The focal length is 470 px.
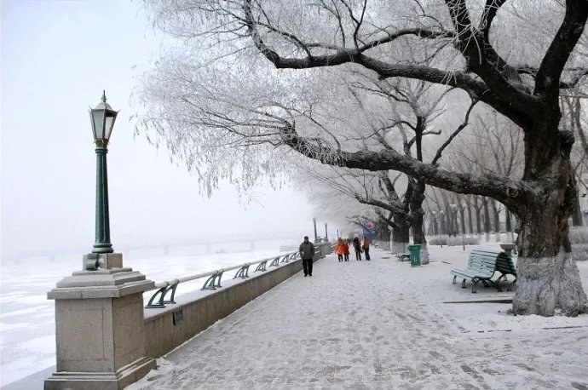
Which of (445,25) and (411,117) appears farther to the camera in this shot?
(411,117)

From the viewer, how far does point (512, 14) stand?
1307 centimetres

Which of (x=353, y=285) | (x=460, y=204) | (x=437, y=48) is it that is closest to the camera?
(x=437, y=48)

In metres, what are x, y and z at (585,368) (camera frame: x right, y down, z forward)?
(3.36, 1.99, 5.43)

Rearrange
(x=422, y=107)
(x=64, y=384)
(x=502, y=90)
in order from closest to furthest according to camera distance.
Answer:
(x=64, y=384)
(x=502, y=90)
(x=422, y=107)

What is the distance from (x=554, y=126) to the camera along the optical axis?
8.44m

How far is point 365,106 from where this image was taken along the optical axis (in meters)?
20.1

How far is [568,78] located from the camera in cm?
1295

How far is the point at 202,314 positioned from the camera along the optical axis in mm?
9055

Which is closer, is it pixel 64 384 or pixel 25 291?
pixel 64 384

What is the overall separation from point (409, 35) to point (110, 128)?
8.27m

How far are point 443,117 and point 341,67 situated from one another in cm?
1641

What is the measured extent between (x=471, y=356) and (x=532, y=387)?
1337 mm

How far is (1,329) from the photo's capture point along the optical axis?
11195 mm

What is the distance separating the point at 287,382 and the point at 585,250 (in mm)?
18759

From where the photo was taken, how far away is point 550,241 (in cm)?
829

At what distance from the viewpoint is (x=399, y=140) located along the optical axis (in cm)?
2734

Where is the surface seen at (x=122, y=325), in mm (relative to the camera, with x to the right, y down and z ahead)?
(-2079, 1584, 5719)

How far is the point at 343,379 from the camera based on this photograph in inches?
217

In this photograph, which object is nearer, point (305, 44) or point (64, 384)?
point (64, 384)

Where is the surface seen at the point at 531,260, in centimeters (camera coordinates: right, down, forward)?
(422, 118, 841)

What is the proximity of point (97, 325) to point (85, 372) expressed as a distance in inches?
21.6

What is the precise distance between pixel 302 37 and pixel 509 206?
17.0ft
